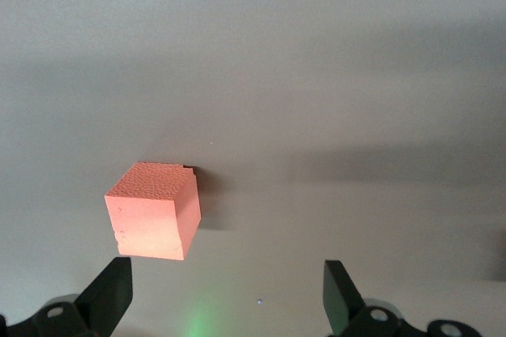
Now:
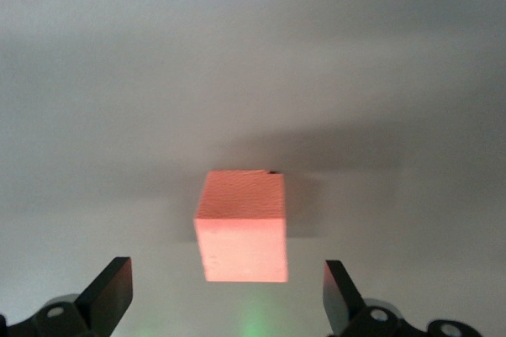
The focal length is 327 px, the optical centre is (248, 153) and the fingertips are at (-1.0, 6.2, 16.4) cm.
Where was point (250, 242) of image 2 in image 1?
[150, 220]
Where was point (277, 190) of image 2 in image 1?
[182, 179]
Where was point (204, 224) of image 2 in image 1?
[113, 201]
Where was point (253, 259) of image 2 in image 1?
[154, 236]
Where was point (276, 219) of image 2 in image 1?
[171, 201]
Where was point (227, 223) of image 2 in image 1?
[131, 202]
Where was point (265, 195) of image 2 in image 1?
[170, 182]
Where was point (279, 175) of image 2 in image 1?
[189, 169]
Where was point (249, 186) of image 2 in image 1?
[161, 175]
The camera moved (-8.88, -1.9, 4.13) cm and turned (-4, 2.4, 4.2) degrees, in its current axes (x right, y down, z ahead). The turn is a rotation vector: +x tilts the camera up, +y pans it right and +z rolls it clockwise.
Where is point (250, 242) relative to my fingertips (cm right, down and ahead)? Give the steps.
Match in image 1: (150, 220)
Lens distortion: small
Corrected for the turn = (150, 220) rotated by (4, -2.4, -4.2) degrees = (141, 205)
Parallax in x = 141 - 250 = -109 px
Pixels from centre = 141 - 248 = -107 px
Depth = (focal length * move right - pixels from centre * move ahead) / parallax = (327 * (-8.88) - (-107) * 4.13) / (-109) = (-2903.76 - (-441.91)) / (-109) = -2461.85 / (-109) = 22.6 cm
Right of the camera = (x - centre x) * depth / focal length = (250 - 248) * 22.6 / 327 = 0.1 cm
Down from the camera = (y - centre y) * depth / focal length = (242 - 153) * 22.6 / 327 = 6.2 cm
Offset = (right, down, depth) - fingertips = (0.1, 6.2, 22.6) - (-1.0, 6.2, 16.4) = (1.1, 0.0, 6.2) cm
Would the fingertips close on that exact spot? no
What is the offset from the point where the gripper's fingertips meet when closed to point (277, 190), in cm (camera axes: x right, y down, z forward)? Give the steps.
Match in image 1: (182, 179)
Lens distortion: small
Corrected for the turn = (182, 179) rotated by (4, -2.4, -4.2) degrees = (169, 162)
Parallax in x = 169 - 277 = -108 px
Pixels from centre = 169 - 248 = -79 px
Depth = (focal length * move right - pixels from centre * move ahead) / parallax = (327 * (-8.88) - (-79) * 4.13) / (-108) = (-2903.76 - (-326.27)) / (-108) = -2577.49 / (-108) = 23.9 cm
Right of the camera = (x - centre x) * depth / focal length = (277 - 248) * 23.9 / 327 = 2.1 cm
Down from the camera = (y - centre y) * depth / focal length = (190 - 153) * 23.9 / 327 = 2.7 cm
Offset = (right, down, depth) - fingertips = (2.1, 2.7, 23.9) - (-1.0, 6.2, 16.4) = (3.1, -3.5, 7.5) cm
Would the fingertips close on that exact spot? no
